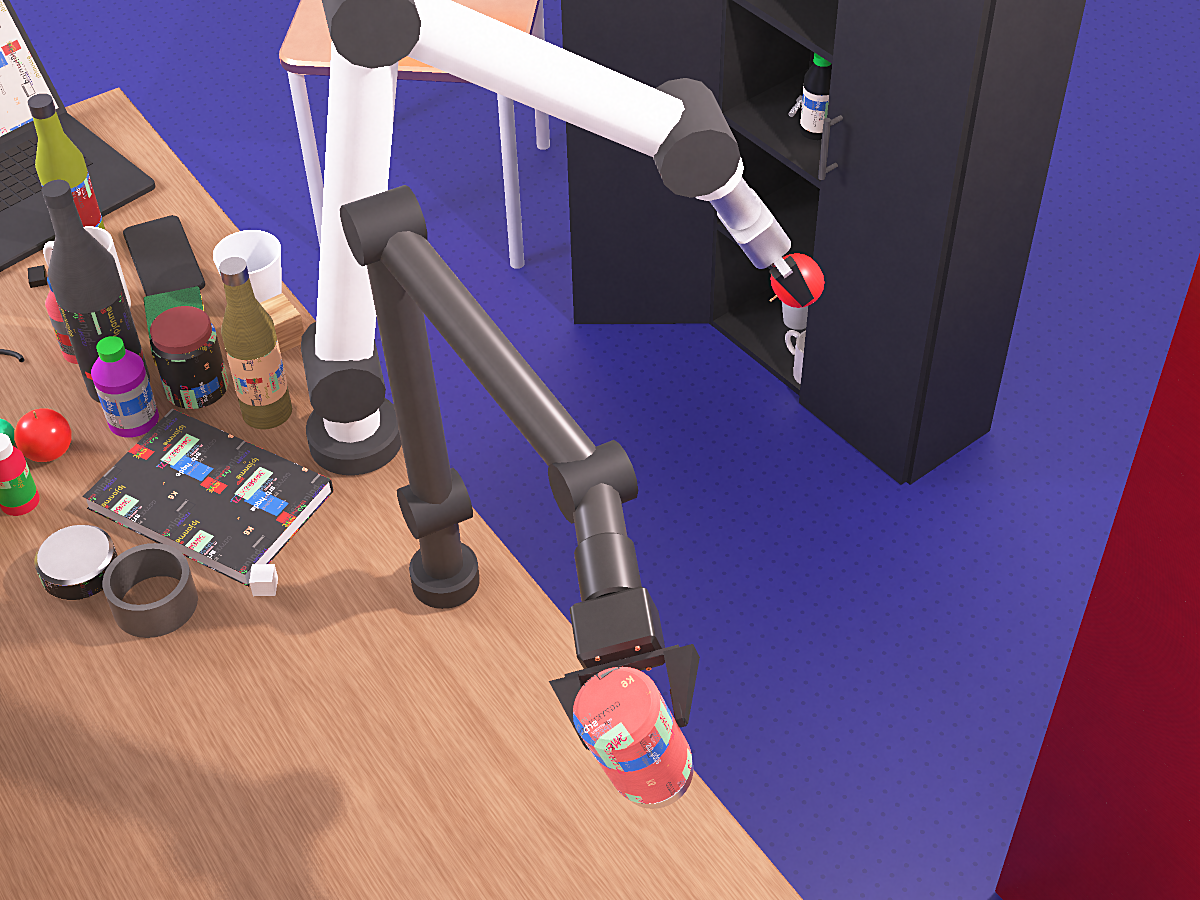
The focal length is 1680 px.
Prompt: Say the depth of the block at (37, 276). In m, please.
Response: Around 2.17 meters

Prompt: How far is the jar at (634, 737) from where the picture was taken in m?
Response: Around 1.27 meters

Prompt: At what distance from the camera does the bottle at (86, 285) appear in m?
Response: Around 1.89 meters

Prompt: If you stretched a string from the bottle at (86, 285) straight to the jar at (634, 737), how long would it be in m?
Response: Around 0.96 meters

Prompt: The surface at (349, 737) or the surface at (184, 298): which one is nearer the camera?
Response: The surface at (349, 737)

